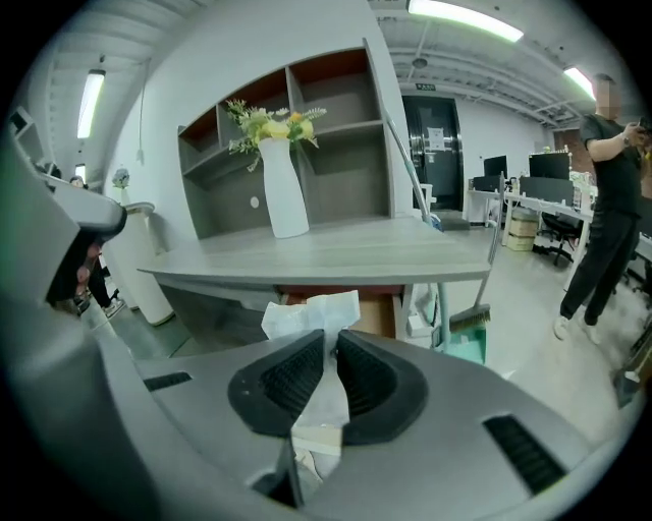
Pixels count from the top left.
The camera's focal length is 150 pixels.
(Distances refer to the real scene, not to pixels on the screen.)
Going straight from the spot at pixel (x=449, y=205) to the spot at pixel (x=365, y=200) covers 348 cm.
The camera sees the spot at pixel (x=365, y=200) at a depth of 53 cm.
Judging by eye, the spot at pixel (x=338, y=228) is 38 cm from the camera.
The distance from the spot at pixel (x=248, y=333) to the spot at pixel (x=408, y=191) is 94 cm.
